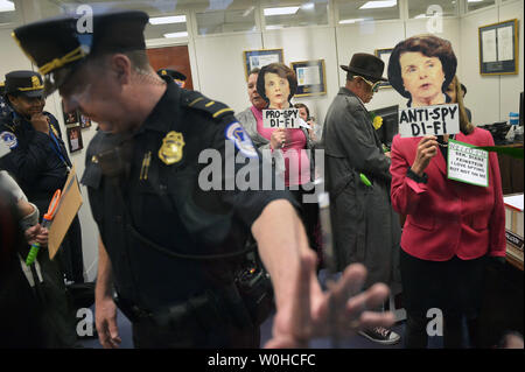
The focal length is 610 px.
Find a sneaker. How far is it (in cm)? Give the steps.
Location: (380, 336)
Edges: (359, 331), (400, 338)
Apparent size = √((400 - 359)² + (338 - 331)²) = 42 px
Physical size ≈ 19.2 cm
Depth = focal length · physical size / apparent size = 610 · 19.2 / 42 = 278.9 cm
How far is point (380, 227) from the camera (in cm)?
289.2
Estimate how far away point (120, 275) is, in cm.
269.5
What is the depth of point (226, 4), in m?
2.537
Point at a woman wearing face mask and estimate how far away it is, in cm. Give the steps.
Location: (440, 204)
Edges: (426, 36), (454, 346)
Apparent size = √((454 - 426)² + (346 - 36)²) = 311 px
Physical size ≈ 146.9 cm
Depth = focal length · physical size / apparent size = 610 · 146.9 / 311 = 288.1 cm
